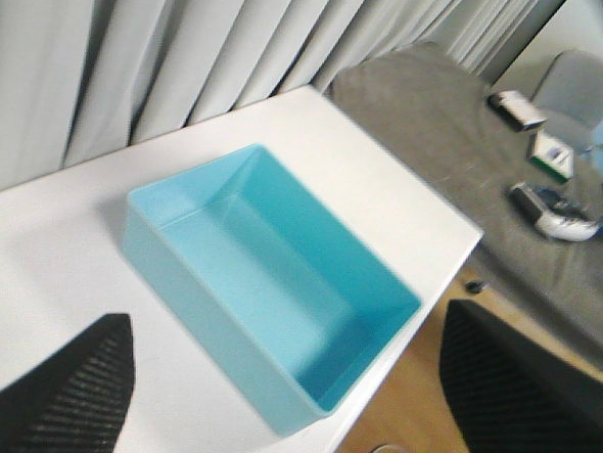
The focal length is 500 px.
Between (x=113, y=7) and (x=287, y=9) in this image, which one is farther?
(x=287, y=9)

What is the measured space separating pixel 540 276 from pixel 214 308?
745 millimetres

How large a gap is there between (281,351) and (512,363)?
55.9cm

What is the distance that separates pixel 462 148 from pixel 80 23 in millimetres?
942

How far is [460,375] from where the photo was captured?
0.102 metres

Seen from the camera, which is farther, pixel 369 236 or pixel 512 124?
pixel 512 124

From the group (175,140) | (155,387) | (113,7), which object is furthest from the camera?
(175,140)

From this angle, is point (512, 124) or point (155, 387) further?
point (512, 124)

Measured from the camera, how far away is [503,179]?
119.0cm

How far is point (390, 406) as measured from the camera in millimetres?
1580

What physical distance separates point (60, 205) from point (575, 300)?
3.123 ft

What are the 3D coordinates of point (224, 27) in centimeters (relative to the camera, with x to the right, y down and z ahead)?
(-10.0, -25.8, 64.3)

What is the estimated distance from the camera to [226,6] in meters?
0.605

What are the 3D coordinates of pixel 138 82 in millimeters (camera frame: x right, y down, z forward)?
(-216, -191, 663)

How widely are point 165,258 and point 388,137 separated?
0.675 metres

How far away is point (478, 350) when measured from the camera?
95 millimetres

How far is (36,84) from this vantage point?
482mm

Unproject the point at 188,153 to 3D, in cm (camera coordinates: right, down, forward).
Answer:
(-17.4, -11.2, 77.0)

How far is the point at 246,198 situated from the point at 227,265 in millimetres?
127

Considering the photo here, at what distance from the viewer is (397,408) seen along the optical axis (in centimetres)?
158.5

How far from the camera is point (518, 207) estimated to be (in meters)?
1.136

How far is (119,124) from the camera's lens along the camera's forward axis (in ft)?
2.216

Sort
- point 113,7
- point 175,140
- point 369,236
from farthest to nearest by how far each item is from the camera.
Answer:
point 369,236 → point 175,140 → point 113,7
